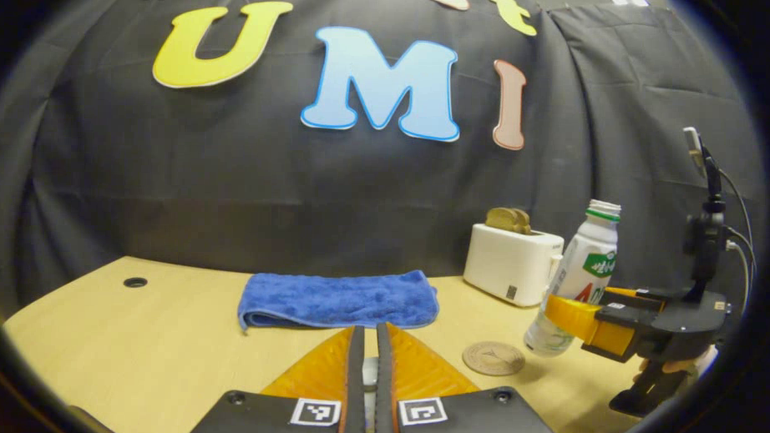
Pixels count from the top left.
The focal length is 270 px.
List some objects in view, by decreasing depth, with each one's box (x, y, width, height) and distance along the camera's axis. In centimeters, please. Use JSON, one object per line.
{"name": "brown letter I", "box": [493, 60, 33, 90], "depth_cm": 70.5}
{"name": "blue letter M", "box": [301, 27, 158, 115], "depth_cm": 56.8}
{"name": "white toaster", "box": [463, 223, 101, 84], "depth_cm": 51.4}
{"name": "blue towel", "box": [238, 270, 200, 62], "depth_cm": 47.8}
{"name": "yellow letter U", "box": [153, 2, 140, 86], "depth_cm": 43.0}
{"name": "round wooden coaster", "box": [462, 341, 63, 35], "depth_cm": 31.1}

